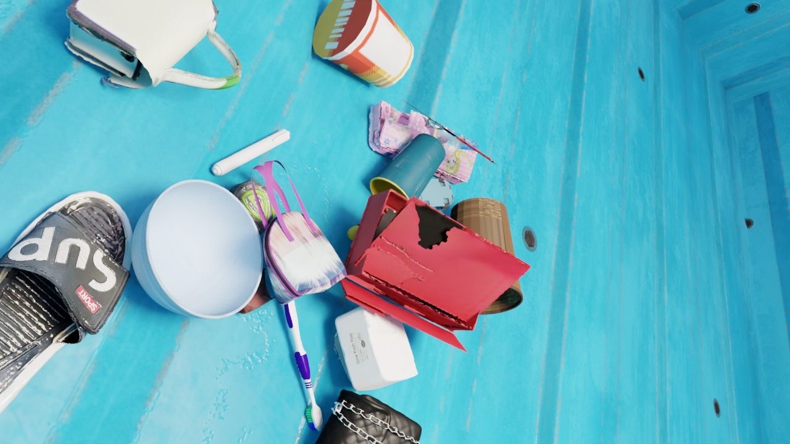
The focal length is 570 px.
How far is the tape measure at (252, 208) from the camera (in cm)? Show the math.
Opposite edges: (232, 187), (263, 232)
Physical size parallel to the image plane ≈ 7.0 cm
Size in pixels = √((263 − 232)² + (232 − 187)²) = 55 px
Distance from the camera = focal length × physical size / size in pixels = 570 × 7.0 / 55 = 72.5 cm
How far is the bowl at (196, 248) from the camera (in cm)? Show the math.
Opposite edges: (198, 180), (198, 317)
Physical size parallel to the image plane ≈ 15.1 cm
Size in pixels = 317 − 180 = 137 px
Distance from the camera = focal length × physical size / size in pixels = 570 × 15.1 / 137 = 62.8 cm
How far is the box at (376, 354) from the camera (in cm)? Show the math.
Opposite edges: (359, 307), (386, 386)
Physical size parallel to the image plane ≈ 11.5 cm
Size in pixels = √((386 − 359)² + (386 − 307)²) = 83 px
Distance from the camera = focal length × physical size / size in pixels = 570 × 11.5 / 83 = 79.0 cm
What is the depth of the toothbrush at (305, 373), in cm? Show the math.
Opposite edges: (290, 301), (317, 430)
Physical size parallel to the image plane ≈ 16.8 cm
Size in pixels = √((317 − 290)² + (430 − 301)²) = 132 px
Distance from the camera = focal length × physical size / size in pixels = 570 × 16.8 / 132 = 72.5 cm
